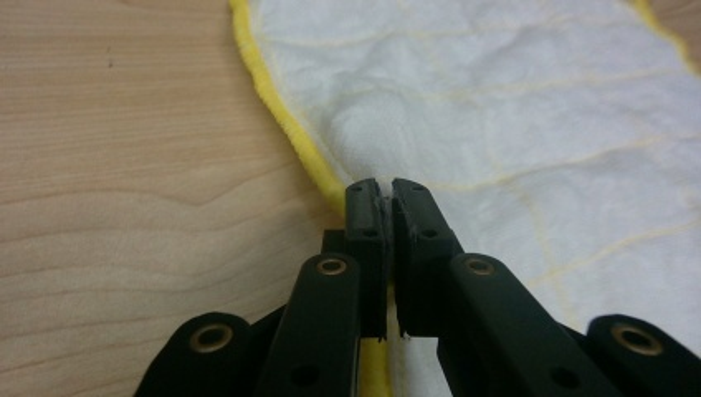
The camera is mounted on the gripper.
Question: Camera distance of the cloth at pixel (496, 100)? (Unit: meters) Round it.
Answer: The camera is 0.18 meters from the cloth at pixel (496, 100).

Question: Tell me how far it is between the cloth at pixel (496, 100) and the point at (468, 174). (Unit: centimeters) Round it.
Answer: I'd say 5 centimeters.

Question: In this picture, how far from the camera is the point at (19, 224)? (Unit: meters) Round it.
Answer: Roughly 0.11 meters.

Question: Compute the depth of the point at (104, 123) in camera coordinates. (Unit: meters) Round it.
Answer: 0.13 meters or so.

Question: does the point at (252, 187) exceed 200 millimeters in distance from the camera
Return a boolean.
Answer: false

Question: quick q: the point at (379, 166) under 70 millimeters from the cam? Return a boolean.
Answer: false

